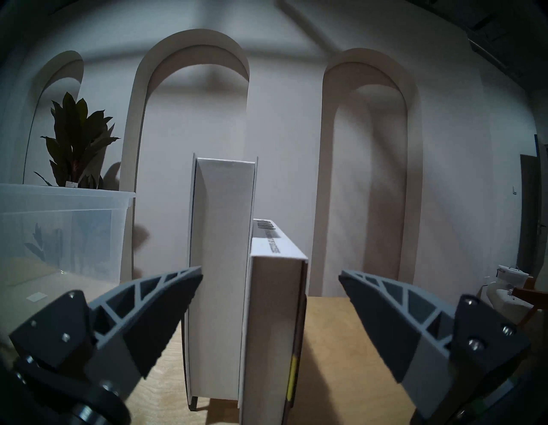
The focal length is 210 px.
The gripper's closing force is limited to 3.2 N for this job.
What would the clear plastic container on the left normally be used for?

It is normally used for storing or carrying things.

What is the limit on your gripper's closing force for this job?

3.2 N

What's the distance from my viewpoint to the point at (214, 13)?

Around 4.1 feet

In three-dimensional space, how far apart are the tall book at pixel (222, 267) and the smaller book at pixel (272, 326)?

Around 0.2 feet

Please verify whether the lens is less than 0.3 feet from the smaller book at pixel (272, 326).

No

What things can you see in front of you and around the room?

Two upright book-like objects, a clear plastic bin, a leafy plant, a wooden tabletop and wall arches

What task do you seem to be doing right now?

I seem to be reaching with an open gripper to grasp one of the upright book-like objects on the table.

